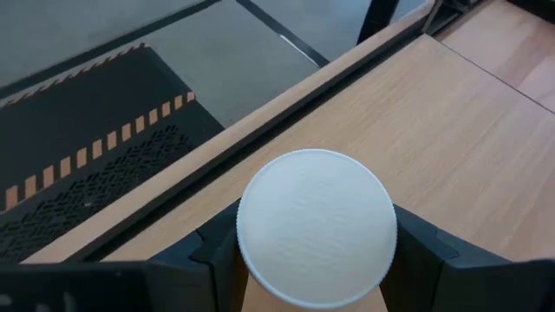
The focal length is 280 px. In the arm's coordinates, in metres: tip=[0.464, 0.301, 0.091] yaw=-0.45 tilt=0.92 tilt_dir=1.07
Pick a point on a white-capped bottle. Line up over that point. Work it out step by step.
White-capped bottle: at (316, 227)
Spot straight below the gripper: (306, 207)
Error right in the image ≈ -0.002 m
Error up in the image ≈ -0.018 m
Image right, in the arm's axes = (cos(yaw), sin(yaw)) = (cos(-0.45), sin(-0.45)) = (0.900, -0.435)
Image up, in the arm's axes = (-sin(yaw), cos(yaw)) = (0.435, 0.900)
Move = error right * image right + error up * image up = -0.002 * (0.900, -0.435) + (-0.018) * (0.435, 0.900) = (-0.010, -0.015) m
New position = tip + move = (0.464, 0.301) + (-0.010, -0.015) = (0.454, 0.286) m
Length of the move = sqrt((-0.010)^2 + (-0.015)^2) = 0.018 m
Lined up before moving (within 0.02 m)? 0.018 < 0.02, so yes
